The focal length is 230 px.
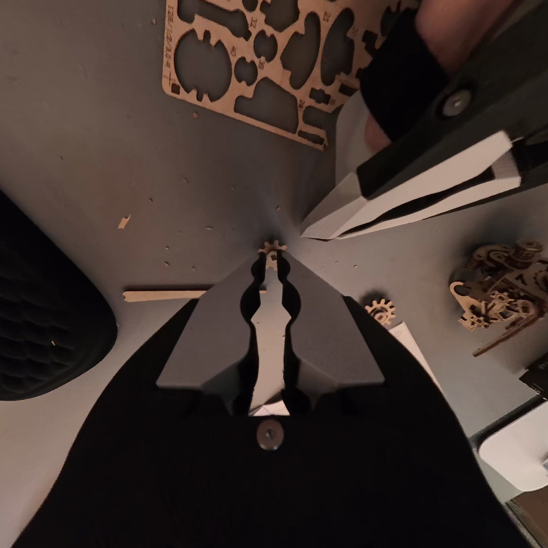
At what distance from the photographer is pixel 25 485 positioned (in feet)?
0.76

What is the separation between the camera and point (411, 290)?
0.629 ft

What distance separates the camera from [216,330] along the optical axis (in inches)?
3.18

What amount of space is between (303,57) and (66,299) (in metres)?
0.21

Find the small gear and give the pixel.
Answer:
(271, 248)

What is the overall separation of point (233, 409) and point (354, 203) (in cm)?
21.1

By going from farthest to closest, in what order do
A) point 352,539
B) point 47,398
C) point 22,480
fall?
1. point 22,480
2. point 47,398
3. point 352,539

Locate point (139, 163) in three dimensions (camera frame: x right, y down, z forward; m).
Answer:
(-0.083, -0.068, 0.142)

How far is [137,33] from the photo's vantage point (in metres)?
0.12

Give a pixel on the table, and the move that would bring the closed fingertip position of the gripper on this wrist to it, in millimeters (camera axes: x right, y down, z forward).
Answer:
(89,148), offset (-108, -61, -17)

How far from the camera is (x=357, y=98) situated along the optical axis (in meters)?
0.11

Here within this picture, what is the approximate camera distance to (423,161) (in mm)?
71

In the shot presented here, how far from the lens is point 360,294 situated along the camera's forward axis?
189 mm

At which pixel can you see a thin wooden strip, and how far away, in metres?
(166, 295), 0.172 metres

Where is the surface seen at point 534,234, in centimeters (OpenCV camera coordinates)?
(20.6, -3.1, 18.2)

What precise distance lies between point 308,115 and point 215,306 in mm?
127

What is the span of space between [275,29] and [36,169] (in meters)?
0.16

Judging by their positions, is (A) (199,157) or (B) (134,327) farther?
(B) (134,327)

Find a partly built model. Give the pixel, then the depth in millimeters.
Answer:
[504, 293], 152 millimeters

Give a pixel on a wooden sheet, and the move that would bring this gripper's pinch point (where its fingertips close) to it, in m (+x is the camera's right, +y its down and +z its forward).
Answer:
[237,74], offset (-0.019, -0.098, -0.025)

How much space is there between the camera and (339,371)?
0.220ft

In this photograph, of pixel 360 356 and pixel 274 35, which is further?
pixel 274 35
